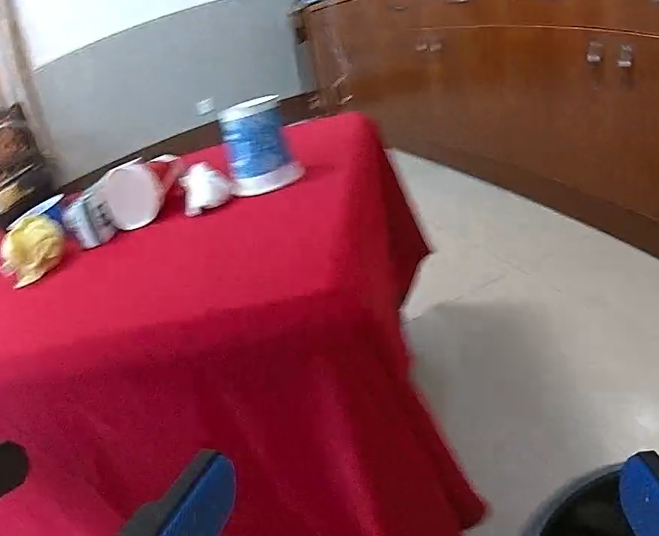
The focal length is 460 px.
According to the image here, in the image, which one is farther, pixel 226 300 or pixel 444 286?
pixel 444 286

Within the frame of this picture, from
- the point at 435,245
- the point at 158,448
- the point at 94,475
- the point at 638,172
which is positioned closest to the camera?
the point at 158,448

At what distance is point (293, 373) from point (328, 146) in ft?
1.146

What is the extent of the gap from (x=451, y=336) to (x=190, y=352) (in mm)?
708

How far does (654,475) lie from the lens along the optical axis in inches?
2.89

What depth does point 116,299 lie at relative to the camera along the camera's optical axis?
33.0cm

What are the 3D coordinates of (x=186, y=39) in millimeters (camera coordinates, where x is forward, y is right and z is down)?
(2598, -971, -1448)

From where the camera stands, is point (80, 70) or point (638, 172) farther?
point (80, 70)

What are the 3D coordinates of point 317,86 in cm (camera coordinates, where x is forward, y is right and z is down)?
(255.8, -10.4, -105.7)

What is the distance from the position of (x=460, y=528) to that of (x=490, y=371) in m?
0.475

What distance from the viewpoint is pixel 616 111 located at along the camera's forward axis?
2.974 feet

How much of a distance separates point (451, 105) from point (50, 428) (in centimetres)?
153.4

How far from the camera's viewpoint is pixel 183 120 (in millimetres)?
2822

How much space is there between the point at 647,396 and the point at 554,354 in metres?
0.199

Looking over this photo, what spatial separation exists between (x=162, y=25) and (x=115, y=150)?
2.749ft

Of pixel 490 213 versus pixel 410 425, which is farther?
pixel 490 213

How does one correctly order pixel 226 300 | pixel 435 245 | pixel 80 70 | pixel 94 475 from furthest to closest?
pixel 80 70 > pixel 435 245 > pixel 94 475 > pixel 226 300

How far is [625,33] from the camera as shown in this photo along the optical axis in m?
0.791

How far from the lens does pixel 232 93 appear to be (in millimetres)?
2870

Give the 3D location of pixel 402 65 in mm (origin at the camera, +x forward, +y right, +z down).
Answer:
(1710, 254, -812)

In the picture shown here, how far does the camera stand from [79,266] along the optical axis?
1.402ft

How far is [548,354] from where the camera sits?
2.558ft

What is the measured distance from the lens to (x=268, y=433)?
300mm
